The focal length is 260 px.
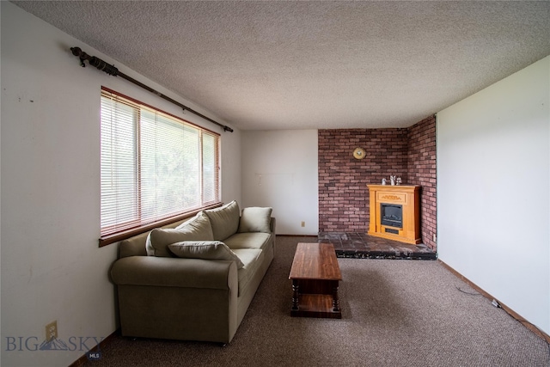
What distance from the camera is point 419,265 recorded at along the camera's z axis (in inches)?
150

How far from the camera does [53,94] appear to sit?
1.64 m

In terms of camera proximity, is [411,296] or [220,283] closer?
[220,283]

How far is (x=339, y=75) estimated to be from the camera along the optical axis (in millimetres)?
2477

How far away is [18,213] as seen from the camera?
1441mm

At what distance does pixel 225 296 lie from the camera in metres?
1.94

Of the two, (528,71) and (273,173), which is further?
(273,173)

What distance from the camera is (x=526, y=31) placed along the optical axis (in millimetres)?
1719

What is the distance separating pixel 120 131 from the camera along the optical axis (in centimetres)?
228

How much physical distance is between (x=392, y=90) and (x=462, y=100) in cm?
114

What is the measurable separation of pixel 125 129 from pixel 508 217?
3.73 metres

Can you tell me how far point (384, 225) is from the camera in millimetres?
4930

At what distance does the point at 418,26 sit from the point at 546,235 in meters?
2.00

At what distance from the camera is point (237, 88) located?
286cm

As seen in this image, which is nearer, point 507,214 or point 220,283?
point 220,283

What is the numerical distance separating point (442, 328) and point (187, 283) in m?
2.17

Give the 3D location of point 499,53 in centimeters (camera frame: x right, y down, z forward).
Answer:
(178, -103, 204)

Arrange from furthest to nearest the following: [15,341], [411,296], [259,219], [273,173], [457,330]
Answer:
1. [273,173]
2. [259,219]
3. [411,296]
4. [457,330]
5. [15,341]

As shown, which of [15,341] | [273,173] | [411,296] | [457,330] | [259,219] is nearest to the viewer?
[15,341]

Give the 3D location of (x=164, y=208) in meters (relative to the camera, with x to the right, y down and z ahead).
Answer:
(-1.26, 0.28, 2.94)

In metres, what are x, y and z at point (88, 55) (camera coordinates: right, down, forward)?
(-1.33, -0.91, 1.83)

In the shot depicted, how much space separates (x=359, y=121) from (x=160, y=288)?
161 inches

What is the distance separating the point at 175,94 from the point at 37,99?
5.51 ft
